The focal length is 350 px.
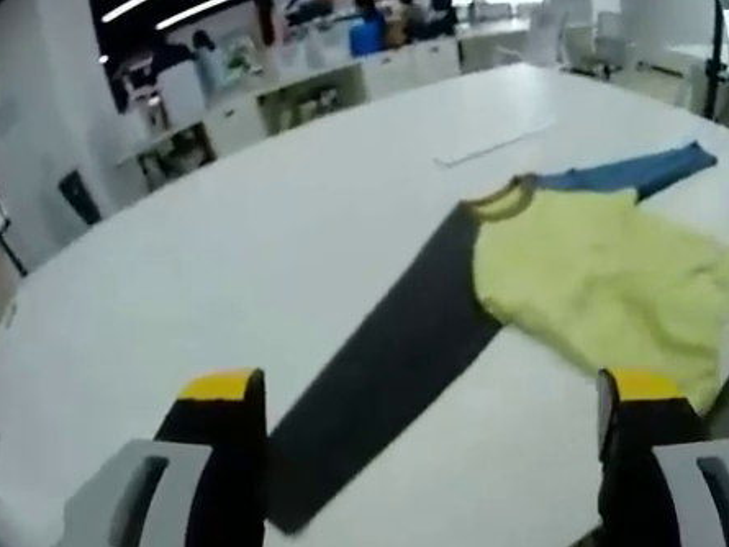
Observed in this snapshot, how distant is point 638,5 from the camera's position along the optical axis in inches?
98.84

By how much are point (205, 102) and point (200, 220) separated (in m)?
1.845

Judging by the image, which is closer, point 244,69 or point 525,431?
point 525,431

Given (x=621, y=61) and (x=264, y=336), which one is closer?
(x=264, y=336)

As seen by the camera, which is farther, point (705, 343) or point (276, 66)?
point (276, 66)

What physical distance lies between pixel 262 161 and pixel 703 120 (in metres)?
1.222

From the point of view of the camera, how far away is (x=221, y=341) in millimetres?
435

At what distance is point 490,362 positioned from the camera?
31.4 centimetres

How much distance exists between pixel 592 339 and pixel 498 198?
0.928 feet

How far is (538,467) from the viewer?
0.742 feet

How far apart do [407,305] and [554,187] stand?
1.021 ft

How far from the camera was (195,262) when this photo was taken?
597 mm

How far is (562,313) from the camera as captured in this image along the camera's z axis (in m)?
0.310

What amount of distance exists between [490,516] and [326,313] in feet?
0.952

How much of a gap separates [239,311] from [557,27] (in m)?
2.767

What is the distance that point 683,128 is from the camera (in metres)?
0.504

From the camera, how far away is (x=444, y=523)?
0.718ft

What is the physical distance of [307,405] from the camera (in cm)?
33.6

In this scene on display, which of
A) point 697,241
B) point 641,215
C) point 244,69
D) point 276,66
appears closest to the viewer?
point 697,241

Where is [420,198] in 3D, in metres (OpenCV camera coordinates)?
(0.091, -0.122, 0.557)

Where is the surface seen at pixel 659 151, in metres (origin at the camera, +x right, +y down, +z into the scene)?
(0.575, -0.226, 0.470)

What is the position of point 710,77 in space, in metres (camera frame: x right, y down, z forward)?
(1.037, -0.569, 0.522)

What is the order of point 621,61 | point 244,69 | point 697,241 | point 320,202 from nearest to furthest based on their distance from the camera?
point 697,241 < point 320,202 < point 621,61 < point 244,69
